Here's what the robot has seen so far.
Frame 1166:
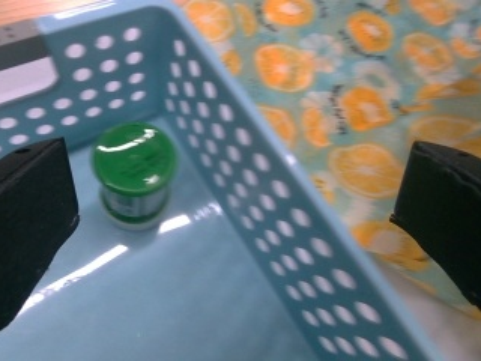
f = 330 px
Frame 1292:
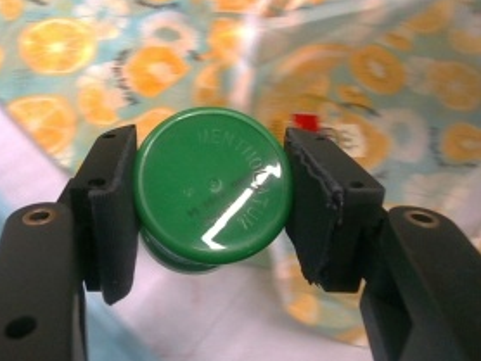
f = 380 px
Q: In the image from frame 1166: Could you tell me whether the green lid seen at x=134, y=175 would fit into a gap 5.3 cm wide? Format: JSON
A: {"estimate": true}
